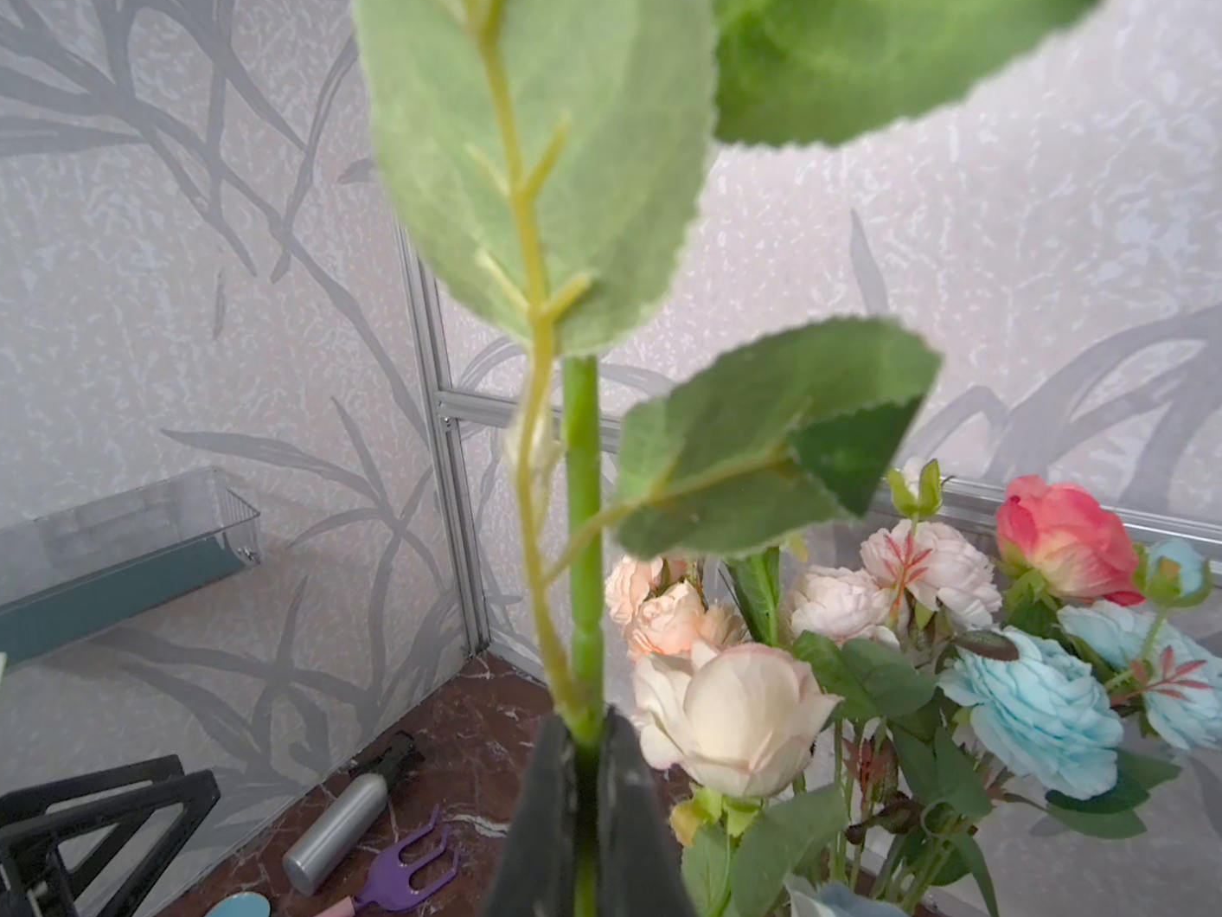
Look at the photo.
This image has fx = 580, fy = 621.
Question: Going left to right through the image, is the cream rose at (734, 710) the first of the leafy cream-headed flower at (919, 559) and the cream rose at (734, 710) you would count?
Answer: yes

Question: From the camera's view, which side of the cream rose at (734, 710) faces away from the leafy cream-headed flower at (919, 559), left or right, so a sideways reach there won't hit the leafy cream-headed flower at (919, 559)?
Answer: left

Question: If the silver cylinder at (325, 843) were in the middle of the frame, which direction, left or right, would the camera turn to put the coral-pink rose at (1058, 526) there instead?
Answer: right

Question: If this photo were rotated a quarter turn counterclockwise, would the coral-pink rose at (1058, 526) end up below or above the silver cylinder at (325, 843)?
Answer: above

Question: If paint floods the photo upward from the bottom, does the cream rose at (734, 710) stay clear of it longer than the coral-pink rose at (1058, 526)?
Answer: no

